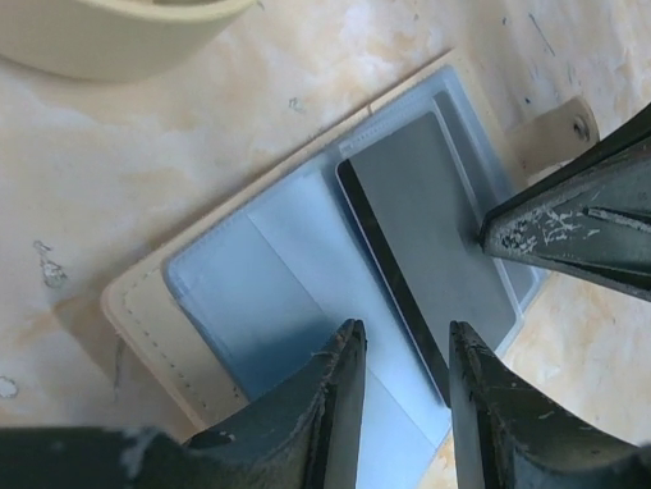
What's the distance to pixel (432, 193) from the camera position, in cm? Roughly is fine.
18 cm.
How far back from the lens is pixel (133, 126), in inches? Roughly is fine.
5 in.
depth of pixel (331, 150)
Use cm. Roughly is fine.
16 cm.
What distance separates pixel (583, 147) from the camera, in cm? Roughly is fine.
20 cm.
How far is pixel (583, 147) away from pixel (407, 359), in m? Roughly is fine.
0.11 m.
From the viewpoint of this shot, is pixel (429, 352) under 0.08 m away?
No.
